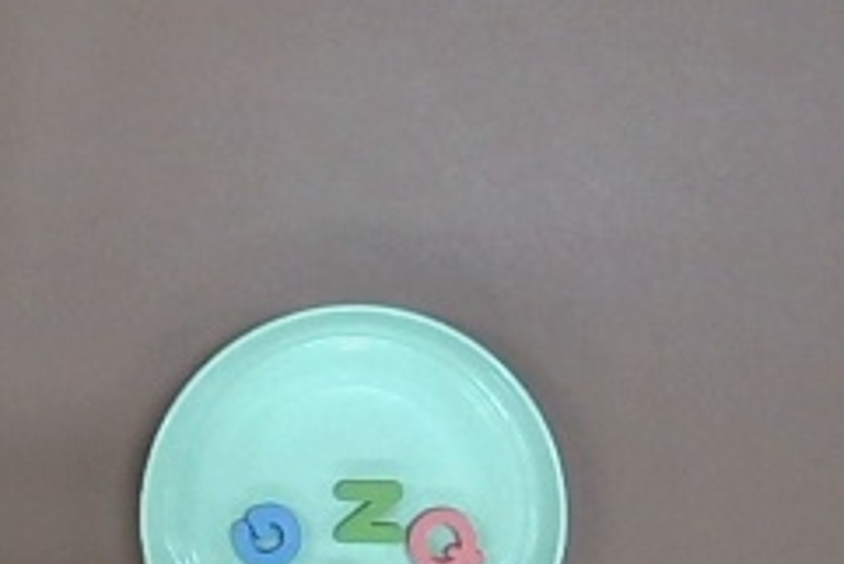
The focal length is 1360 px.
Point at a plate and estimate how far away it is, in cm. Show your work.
Position in the image: (351, 502)
Edges: (141, 516), (565, 516)
Size in pixels = 565 - 141 = 424 px
Physical size: about 19.8 cm
Distance = focal length * physical size / size in pixels = 1360 * 19.8 / 424 = 63.5 cm
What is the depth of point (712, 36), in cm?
64.8
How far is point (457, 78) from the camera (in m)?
0.649
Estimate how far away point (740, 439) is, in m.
0.653
